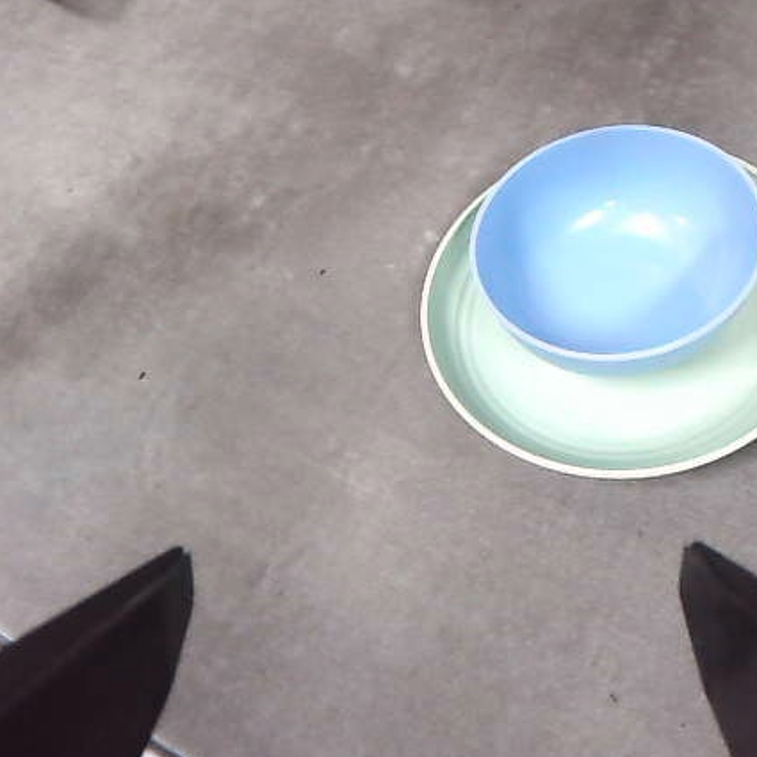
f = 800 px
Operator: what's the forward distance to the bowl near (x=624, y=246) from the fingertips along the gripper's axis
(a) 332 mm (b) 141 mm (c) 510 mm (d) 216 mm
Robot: a
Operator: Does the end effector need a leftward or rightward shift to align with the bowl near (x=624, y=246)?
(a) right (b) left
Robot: a
